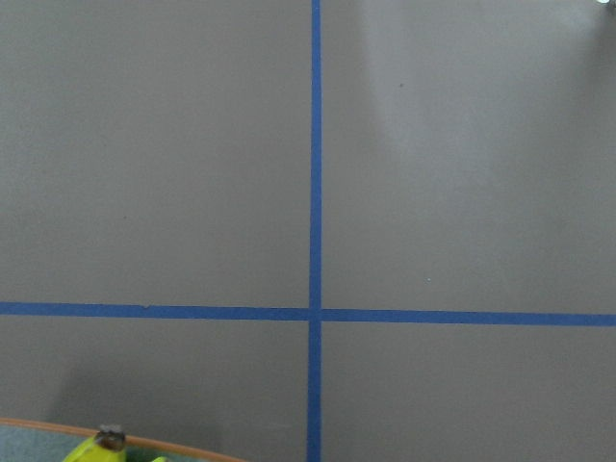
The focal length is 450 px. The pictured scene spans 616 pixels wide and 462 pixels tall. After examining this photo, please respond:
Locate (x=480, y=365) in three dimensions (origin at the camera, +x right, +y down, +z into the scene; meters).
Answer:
(0.134, 0.103, 0.348)

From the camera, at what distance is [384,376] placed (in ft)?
1.11

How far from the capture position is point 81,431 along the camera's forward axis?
258mm

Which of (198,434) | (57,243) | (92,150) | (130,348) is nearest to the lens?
(198,434)

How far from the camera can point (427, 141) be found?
440 mm

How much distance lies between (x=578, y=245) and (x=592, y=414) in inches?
5.64

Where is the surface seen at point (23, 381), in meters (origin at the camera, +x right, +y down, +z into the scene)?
(-0.206, 0.108, 0.323)

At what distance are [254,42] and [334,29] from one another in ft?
0.30

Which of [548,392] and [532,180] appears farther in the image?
[532,180]

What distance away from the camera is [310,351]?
34.5 cm

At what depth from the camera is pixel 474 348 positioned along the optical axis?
1.159 feet

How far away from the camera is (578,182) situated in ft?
1.41

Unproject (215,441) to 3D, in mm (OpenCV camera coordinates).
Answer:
(-65, 146, 313)

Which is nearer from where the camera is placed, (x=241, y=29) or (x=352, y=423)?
(x=352, y=423)

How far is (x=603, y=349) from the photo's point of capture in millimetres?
359

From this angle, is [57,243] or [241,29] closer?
[57,243]

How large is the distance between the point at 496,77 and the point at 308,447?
16.34 inches

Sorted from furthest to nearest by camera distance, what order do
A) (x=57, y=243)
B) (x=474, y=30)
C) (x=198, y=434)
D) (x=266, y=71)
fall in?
(x=474, y=30), (x=266, y=71), (x=57, y=243), (x=198, y=434)

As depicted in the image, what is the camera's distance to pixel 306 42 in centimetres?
49.0

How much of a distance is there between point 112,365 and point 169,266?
0.09m

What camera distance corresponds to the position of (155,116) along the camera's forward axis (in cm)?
43.4

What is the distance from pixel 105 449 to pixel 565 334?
342 mm

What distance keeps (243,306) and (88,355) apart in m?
0.12
